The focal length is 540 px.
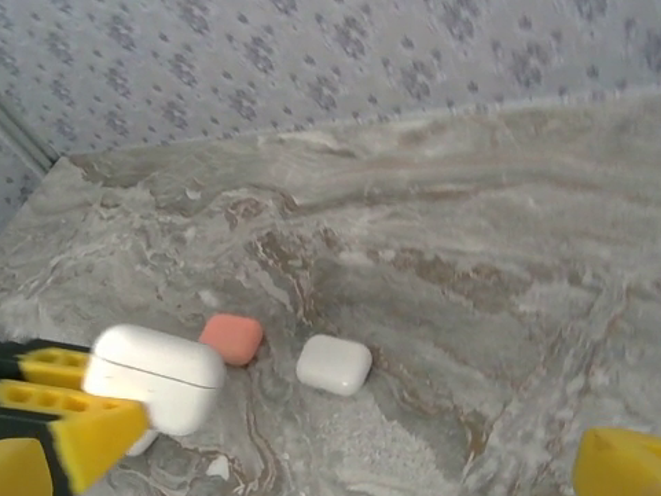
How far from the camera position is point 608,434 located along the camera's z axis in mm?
88

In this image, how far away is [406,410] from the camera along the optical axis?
399mm

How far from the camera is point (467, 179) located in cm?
52.5

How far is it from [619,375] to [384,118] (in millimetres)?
379

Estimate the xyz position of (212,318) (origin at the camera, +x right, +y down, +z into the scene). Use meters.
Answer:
(-0.110, 0.065, 0.496)

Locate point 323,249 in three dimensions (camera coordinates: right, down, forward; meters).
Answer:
(-0.007, 0.002, 0.531)

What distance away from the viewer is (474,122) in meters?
0.572

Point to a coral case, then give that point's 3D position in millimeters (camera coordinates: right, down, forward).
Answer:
(231, 338), at (-88, 81, 474)

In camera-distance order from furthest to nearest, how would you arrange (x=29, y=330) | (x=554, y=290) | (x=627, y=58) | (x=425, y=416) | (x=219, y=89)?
(x=219, y=89), (x=29, y=330), (x=627, y=58), (x=554, y=290), (x=425, y=416)

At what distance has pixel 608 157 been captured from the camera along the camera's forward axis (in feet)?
1.590

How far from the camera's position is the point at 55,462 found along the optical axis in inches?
7.60

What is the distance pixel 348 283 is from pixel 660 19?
0.355 meters

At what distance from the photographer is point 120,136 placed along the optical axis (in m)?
0.809

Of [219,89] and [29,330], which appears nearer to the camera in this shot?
[29,330]

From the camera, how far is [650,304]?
38.8cm

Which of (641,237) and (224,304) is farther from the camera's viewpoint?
(224,304)

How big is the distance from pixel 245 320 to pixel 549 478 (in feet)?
0.883

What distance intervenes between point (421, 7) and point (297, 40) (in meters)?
0.142
